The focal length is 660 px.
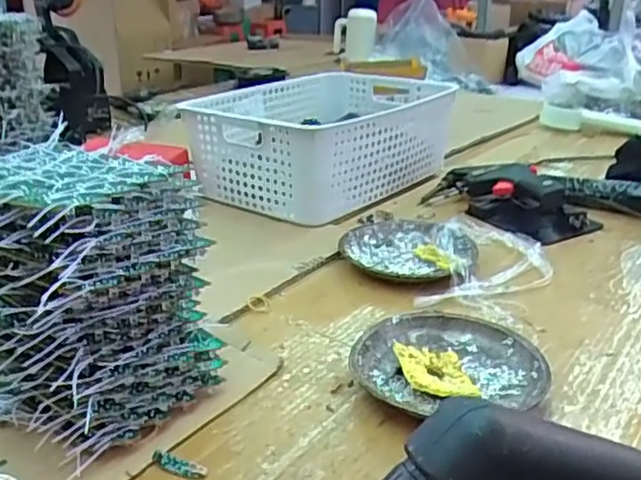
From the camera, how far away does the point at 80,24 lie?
225.3 cm

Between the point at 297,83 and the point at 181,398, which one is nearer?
the point at 181,398

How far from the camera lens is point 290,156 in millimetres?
791

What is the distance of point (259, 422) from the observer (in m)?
0.478

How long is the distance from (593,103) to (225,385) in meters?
1.112

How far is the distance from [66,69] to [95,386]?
34.89 inches

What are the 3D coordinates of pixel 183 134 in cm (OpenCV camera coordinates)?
(-18.7, -14.4, 89.9)

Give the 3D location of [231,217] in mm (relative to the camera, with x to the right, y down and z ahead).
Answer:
(-117, -30, 863)

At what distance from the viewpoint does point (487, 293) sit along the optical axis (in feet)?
2.128

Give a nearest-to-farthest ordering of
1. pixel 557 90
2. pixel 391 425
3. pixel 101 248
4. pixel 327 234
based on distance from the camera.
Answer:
pixel 101 248, pixel 391 425, pixel 327 234, pixel 557 90

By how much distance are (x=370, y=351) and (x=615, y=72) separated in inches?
44.36

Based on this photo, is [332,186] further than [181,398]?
Yes

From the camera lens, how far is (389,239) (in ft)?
2.516

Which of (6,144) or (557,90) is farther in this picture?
(557,90)

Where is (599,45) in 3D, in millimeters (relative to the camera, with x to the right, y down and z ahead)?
(639, -446, 1506)

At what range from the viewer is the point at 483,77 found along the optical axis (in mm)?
1580

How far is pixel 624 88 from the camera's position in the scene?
1.360 m

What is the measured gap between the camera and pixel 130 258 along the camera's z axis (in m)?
0.407

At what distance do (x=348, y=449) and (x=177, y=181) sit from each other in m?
0.219

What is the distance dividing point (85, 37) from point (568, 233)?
2212 mm

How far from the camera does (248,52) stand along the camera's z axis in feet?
9.287

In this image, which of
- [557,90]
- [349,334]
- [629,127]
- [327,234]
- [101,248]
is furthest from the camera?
[557,90]

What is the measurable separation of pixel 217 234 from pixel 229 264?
10.0 centimetres
